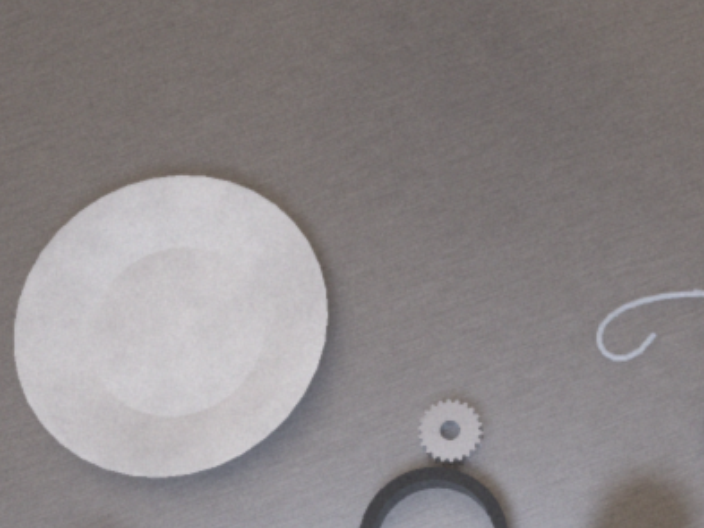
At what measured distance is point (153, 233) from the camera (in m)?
1.000

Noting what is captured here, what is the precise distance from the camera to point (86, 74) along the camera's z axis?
1.063 m

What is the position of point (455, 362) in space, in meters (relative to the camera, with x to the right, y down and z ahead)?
(0.068, 0.064, 0.945)

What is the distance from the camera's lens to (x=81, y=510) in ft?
3.103

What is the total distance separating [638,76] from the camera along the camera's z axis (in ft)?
3.280

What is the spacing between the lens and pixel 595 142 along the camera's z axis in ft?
3.236

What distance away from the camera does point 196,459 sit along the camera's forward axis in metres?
0.926

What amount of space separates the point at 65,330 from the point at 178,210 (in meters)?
0.110

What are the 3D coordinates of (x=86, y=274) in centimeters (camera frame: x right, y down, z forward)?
(-17.8, 0.7, 99.5)

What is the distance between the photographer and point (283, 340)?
0.957m

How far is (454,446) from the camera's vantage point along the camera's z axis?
2.984ft

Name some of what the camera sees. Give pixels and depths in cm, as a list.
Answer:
- plate (171, 326): 97.9 cm
